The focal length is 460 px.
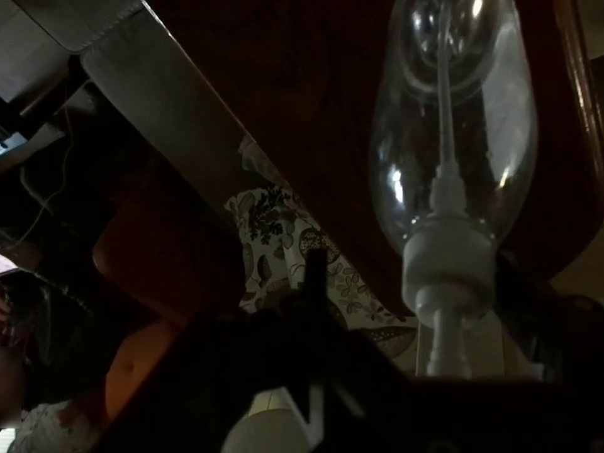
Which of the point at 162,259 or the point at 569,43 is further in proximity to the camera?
the point at 162,259

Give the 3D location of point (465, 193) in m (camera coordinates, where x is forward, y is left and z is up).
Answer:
(0.163, -0.059, 0.012)

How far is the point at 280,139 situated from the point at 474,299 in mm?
302

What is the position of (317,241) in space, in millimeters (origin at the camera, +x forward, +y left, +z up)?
(1018, -35, -33)

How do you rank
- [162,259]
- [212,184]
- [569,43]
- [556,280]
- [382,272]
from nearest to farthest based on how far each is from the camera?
1. [569,43]
2. [382,272]
3. [556,280]
4. [212,184]
5. [162,259]

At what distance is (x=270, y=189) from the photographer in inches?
49.41

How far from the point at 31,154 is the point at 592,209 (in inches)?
66.57

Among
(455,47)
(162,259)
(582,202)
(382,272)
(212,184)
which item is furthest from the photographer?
(162,259)

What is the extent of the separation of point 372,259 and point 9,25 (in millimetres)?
1666

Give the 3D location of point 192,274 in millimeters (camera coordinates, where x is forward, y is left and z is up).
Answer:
(1603, 373, -163)

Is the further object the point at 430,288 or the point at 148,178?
the point at 148,178

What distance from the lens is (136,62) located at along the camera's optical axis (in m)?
1.144

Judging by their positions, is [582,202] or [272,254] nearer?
[582,202]

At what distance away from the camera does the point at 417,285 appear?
0.477 ft

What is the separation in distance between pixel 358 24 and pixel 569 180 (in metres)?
0.218

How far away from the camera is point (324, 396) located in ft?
0.331

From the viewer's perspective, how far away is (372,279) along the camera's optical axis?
532mm

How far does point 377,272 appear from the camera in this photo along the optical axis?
52.0 centimetres

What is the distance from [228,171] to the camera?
4.362ft

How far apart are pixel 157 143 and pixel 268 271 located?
0.499 metres

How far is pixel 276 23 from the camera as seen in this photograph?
1.112 ft

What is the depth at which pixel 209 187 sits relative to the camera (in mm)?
1395

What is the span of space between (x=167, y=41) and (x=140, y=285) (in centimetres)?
75.1
